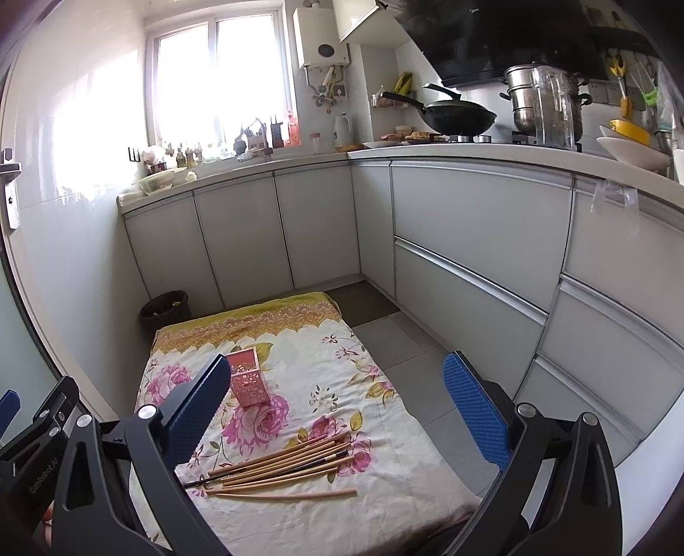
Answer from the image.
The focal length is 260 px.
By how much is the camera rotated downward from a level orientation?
~26°
